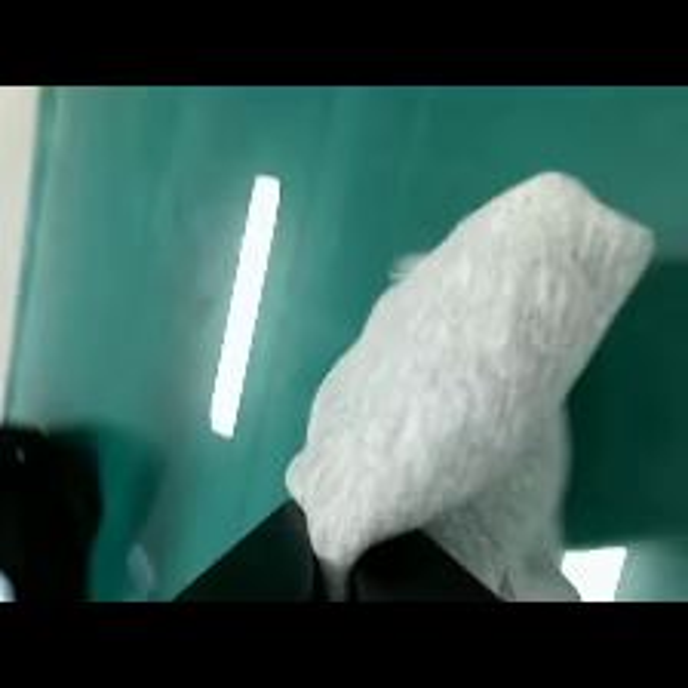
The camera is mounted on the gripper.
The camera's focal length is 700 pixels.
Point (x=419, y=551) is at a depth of 12.2 centimetres.
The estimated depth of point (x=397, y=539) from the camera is 12.7 centimetres.
